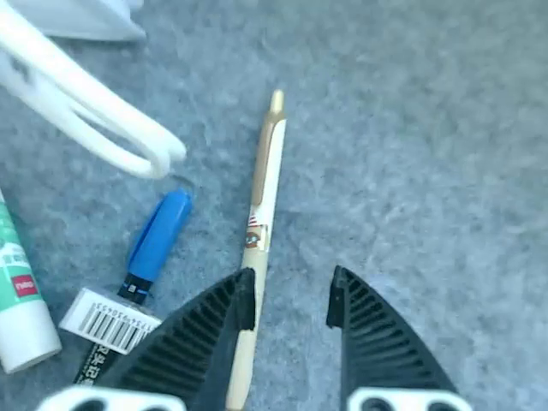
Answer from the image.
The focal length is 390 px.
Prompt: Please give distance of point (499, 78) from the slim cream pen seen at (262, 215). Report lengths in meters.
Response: 0.142 meters

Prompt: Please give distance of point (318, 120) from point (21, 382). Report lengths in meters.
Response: 0.172 meters

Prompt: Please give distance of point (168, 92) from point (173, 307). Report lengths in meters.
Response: 0.102 meters

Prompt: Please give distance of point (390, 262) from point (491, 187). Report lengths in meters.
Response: 0.062 meters

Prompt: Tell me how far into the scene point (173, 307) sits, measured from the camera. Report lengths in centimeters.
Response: 16.6 centimeters

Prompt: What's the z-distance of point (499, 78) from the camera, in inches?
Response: 7.8 inches

